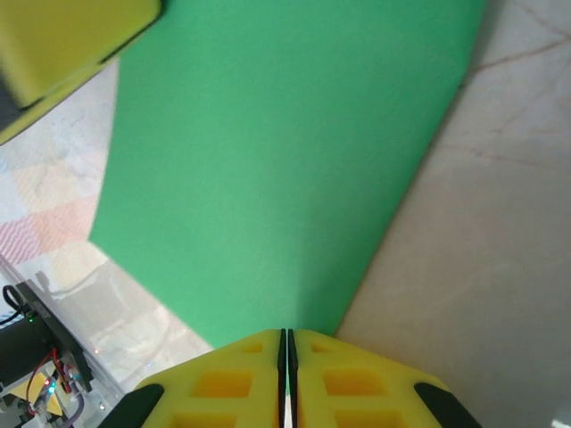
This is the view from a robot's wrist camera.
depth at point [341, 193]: 7 centimetres
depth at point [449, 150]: 6 centimetres
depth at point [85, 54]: 7 centimetres
